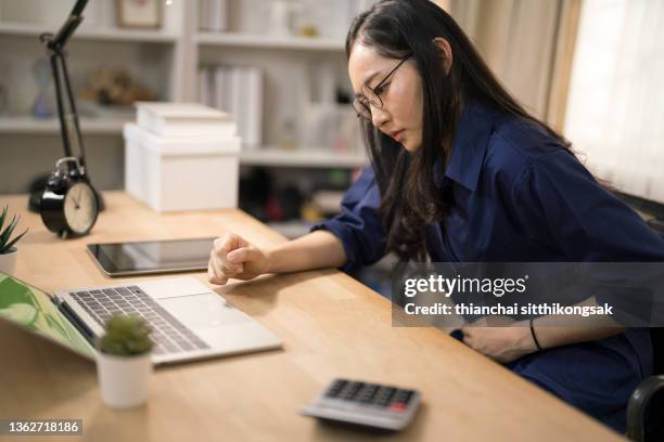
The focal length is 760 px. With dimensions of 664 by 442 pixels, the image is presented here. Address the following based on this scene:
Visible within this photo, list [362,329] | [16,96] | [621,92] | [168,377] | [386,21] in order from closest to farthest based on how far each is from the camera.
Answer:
1. [168,377]
2. [362,329]
3. [386,21]
4. [621,92]
5. [16,96]

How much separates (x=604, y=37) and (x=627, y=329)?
1.45m

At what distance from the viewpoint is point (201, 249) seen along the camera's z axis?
1.57m

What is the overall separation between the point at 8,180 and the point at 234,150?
137cm

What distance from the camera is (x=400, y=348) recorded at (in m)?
1.08

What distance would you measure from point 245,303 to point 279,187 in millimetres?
1935

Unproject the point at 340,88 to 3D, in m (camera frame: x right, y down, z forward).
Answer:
(0.03, -0.54, 3.09)

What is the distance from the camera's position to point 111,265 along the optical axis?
142cm

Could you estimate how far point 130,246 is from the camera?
1568 millimetres

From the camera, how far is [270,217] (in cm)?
302

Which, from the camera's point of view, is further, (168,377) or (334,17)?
(334,17)

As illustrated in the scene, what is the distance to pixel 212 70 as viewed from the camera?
2865 mm

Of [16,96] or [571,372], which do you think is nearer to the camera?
[571,372]

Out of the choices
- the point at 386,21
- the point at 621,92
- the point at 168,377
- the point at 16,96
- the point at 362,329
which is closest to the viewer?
the point at 168,377

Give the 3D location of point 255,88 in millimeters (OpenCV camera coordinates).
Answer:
(-291, -506, 2908)

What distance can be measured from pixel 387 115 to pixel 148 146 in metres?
0.81

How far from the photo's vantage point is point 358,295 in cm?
132

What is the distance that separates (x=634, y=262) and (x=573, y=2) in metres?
1.62

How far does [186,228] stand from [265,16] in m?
1.48

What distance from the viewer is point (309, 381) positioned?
3.16ft

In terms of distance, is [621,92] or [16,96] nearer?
[621,92]

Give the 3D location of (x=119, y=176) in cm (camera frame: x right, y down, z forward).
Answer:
(-85, -18, 308)

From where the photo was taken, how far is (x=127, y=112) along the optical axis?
286cm
